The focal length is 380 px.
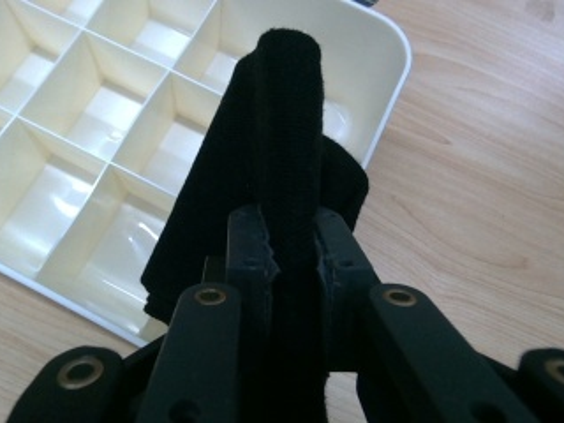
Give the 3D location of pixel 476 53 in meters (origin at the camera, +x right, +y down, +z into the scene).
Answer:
(0.151, -0.124, 0.312)

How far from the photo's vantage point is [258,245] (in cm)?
8.6

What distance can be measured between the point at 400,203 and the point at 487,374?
22.0cm

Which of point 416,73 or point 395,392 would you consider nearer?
point 395,392

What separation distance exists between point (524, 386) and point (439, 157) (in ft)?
0.80

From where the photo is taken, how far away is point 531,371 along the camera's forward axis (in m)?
0.06

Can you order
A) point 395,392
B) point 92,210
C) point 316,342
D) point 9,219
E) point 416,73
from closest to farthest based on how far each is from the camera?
point 395,392 → point 316,342 → point 92,210 → point 9,219 → point 416,73

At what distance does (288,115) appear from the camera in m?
0.09

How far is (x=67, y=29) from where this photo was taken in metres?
0.22

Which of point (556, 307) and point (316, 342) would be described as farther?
point (556, 307)

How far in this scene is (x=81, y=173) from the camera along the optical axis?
0.24 meters

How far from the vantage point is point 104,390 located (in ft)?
0.17

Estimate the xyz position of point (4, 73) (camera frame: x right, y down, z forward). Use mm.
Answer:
(-188, -94, 241)

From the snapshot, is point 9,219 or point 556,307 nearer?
point 9,219

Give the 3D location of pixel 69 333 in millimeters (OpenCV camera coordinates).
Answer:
(-123, 71, 211)

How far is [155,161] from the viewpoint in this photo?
0.25 m

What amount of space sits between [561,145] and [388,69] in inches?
6.65

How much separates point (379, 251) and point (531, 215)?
0.11 m

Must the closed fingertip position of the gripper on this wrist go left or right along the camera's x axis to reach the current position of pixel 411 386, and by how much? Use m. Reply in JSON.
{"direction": "right", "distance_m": 0.019}

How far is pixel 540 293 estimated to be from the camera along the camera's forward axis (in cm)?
26.5

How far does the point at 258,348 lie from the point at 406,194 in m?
0.21

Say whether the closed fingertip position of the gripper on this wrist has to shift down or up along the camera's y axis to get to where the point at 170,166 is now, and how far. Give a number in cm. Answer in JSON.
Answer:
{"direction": "up", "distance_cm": 3.6}

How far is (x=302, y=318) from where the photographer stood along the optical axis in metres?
0.08

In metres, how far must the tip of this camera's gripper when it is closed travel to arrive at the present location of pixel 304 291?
0.03

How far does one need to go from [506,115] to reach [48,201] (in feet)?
1.08

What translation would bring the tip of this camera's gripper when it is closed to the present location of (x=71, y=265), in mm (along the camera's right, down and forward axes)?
(-117, 24, 93)

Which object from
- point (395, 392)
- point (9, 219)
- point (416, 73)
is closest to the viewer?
point (395, 392)
